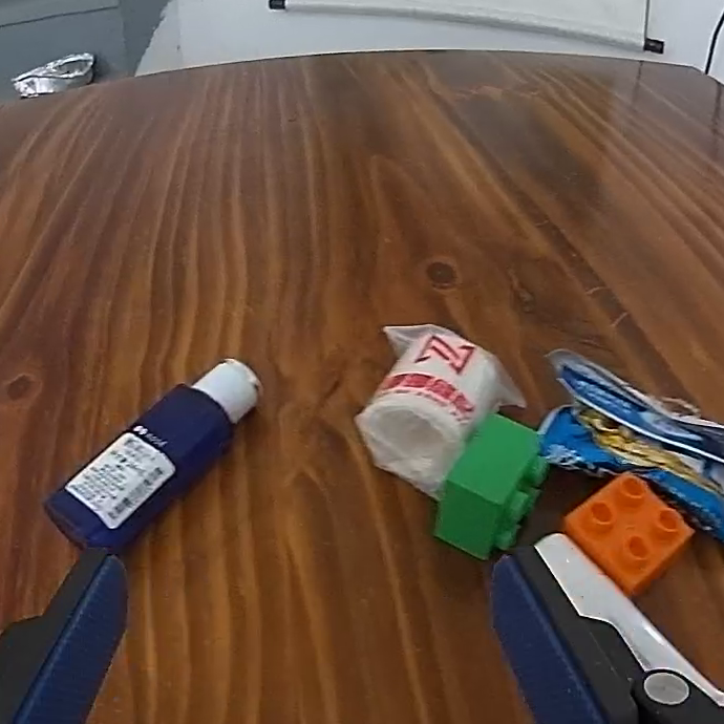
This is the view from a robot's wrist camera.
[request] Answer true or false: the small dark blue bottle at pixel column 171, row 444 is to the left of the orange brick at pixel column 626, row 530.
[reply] True.
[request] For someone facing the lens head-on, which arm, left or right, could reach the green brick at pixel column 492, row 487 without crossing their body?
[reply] Left.
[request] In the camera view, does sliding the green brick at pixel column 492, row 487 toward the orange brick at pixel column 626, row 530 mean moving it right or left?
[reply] Right.
